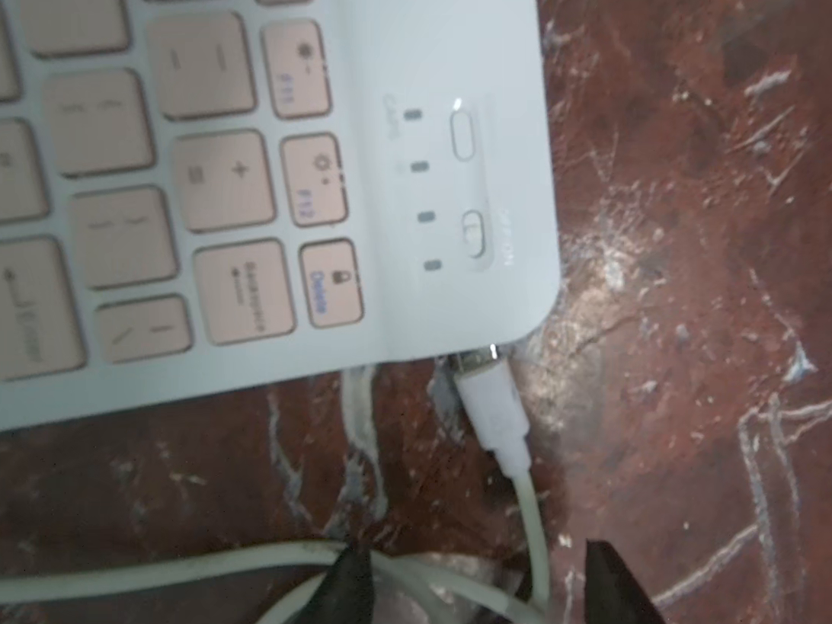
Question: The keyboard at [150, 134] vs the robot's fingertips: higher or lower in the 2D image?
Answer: The keyboard at [150, 134] is higher in the 2D image.

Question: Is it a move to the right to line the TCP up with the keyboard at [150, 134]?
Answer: no

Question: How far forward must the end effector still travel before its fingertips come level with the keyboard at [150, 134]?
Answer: The keyboard at [150, 134] is 21 millimetres ahead.

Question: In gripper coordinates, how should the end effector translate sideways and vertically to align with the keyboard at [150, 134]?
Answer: It's 52 millimetres to the left and 70 millimetres up.

